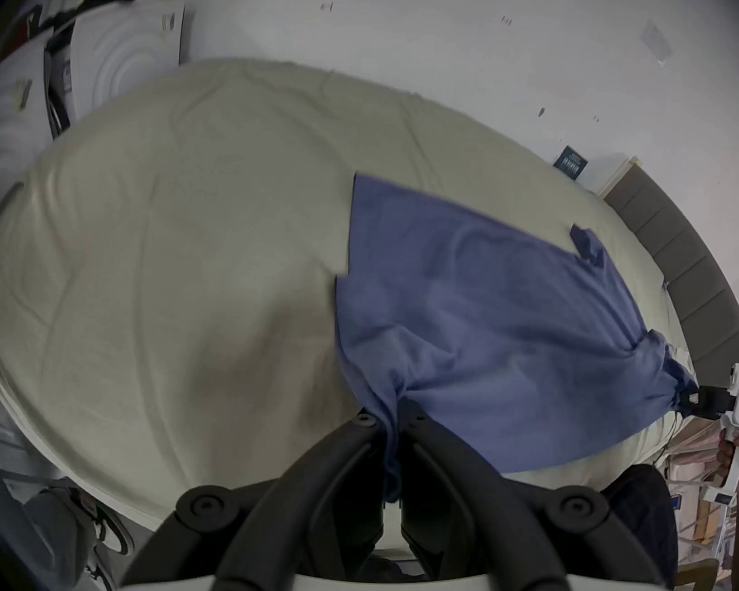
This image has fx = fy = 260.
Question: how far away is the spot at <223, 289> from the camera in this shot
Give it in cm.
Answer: 17.6

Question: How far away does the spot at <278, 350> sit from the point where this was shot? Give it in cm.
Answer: 16.9

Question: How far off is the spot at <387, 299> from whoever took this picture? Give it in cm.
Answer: 21.5

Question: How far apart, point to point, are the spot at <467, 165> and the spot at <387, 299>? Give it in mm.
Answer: 355

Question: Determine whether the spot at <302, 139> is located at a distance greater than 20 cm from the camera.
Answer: yes

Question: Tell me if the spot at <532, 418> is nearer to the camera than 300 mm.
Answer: yes

